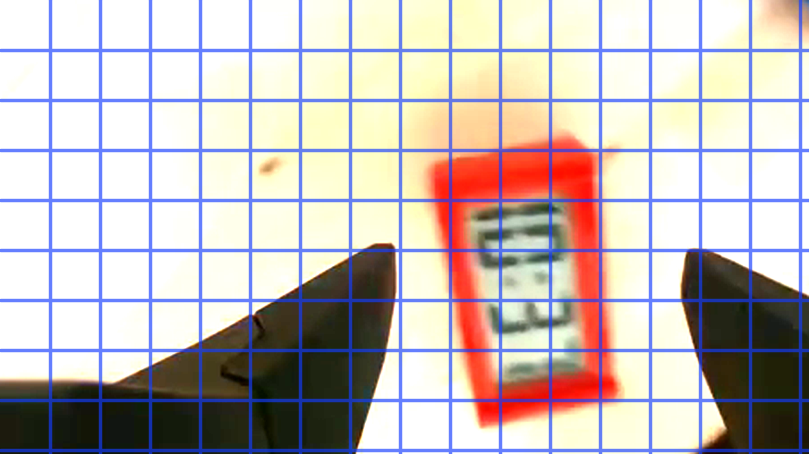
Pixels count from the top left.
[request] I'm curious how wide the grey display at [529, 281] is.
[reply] 2.2 cm
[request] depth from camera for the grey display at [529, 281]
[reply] 12.7 cm
